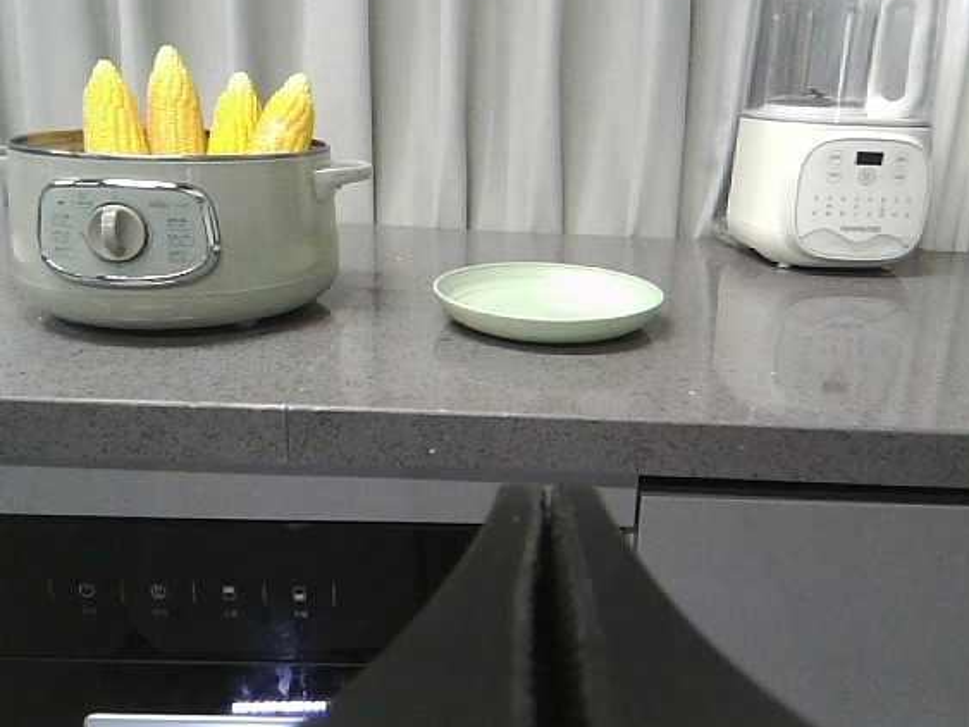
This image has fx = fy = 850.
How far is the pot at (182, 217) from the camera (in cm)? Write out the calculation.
Physical size ~ 12.4 cm
Opposite edges: (179, 328), (185, 157)
Size in the image = sqrt((185 - 179)**2 + (328 - 157)**2) = 171 px
Depth = focal length * physical size / size in the image = 850 * 12.4 / 171 = 61.6 cm
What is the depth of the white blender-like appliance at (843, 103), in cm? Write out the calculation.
Physical size ~ 22.1 cm
Opposite edges: (746, 93), (931, 112)
Size in the image = sqrt((931 - 746)**2 + (112 - 93)**2) = 186 px
Depth = focal length * physical size / size in the image = 850 * 22.1 / 186 = 101.0 cm
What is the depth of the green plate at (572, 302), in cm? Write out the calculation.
Physical size ~ 18.0 cm
Opposite edges: (443, 302), (661, 302)
Size in the image = 661 - 443 = 218 px
Depth = focal length * physical size / size in the image = 850 * 18.0 / 218 = 70.2 cm
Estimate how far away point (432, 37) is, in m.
1.085
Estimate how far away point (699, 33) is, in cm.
109.8
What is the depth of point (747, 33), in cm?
107.5
